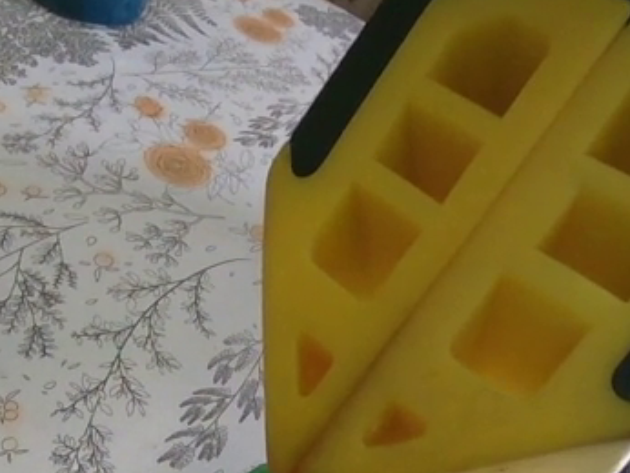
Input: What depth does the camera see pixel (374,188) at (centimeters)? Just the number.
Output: 7.9
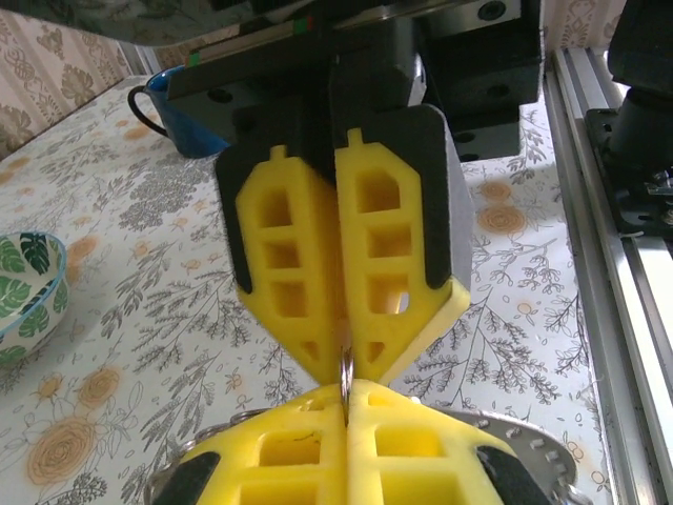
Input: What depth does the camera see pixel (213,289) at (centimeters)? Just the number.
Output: 33.4
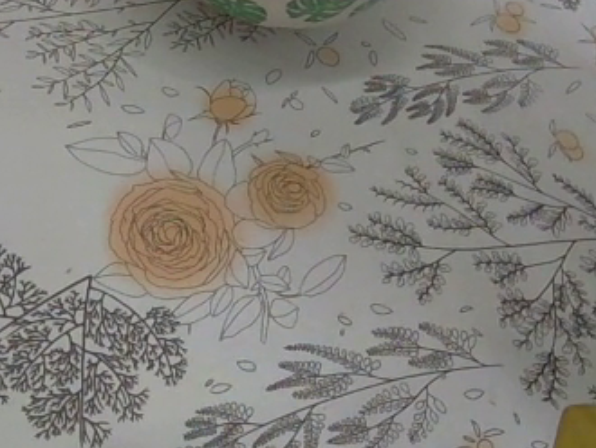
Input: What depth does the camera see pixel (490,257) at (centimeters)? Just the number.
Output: 24.7
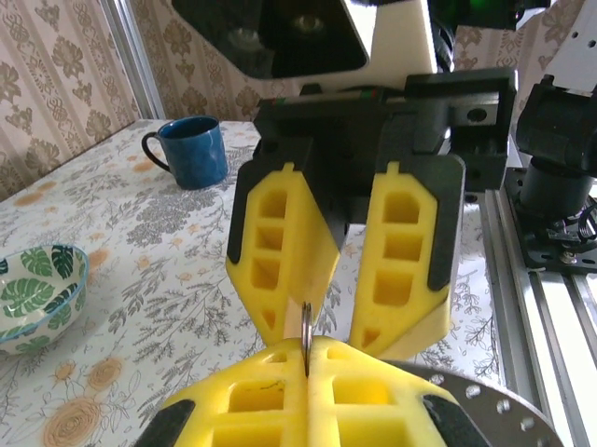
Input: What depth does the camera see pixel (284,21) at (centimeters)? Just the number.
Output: 8.9
